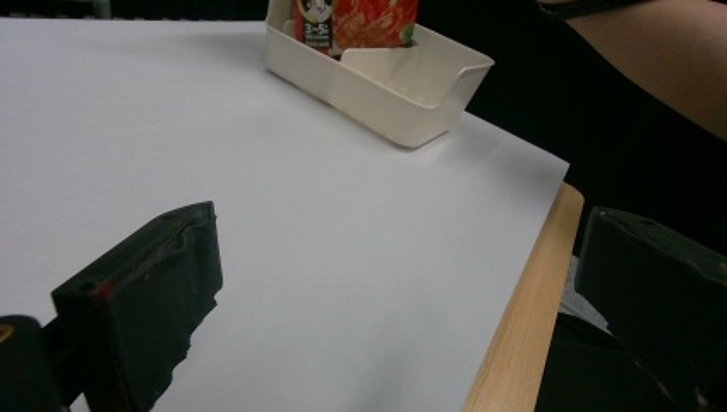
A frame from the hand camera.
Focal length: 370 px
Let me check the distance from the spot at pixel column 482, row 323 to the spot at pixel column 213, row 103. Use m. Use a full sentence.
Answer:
In the real scene, the spot at pixel column 482, row 323 and the spot at pixel column 213, row 103 are separated by 0.290 m, point to point.
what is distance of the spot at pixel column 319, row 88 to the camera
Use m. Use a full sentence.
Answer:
The depth of the spot at pixel column 319, row 88 is 0.397 m.
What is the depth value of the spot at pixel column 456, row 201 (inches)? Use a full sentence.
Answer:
Seen from the camera, the spot at pixel column 456, row 201 lies at a depth of 13.1 in.
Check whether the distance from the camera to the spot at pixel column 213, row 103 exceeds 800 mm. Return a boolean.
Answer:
False
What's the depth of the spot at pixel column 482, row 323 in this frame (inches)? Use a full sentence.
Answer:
The spot at pixel column 482, row 323 lies at roughly 9.0 in from the camera.
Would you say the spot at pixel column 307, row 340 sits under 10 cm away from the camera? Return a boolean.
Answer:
False
